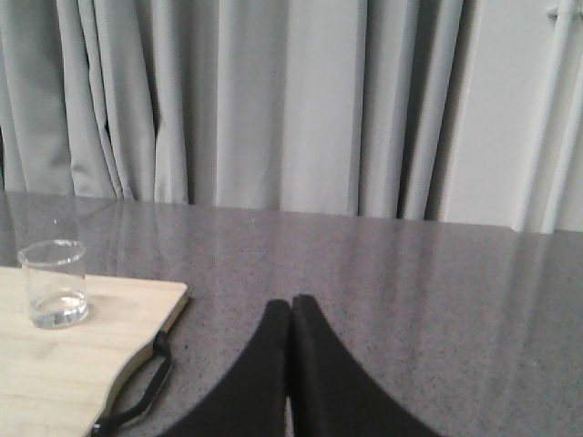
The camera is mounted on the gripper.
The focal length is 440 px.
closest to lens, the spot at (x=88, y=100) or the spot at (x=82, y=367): spot at (x=82, y=367)
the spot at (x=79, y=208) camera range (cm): 72.9
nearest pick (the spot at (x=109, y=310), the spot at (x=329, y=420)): spot at (x=329, y=420)
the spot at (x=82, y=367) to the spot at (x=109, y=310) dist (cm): 8.0
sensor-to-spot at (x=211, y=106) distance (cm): 75.3
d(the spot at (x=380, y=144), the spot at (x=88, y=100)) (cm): 48.7
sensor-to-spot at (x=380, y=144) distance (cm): 74.7
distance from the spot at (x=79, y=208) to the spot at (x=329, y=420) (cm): 75.3
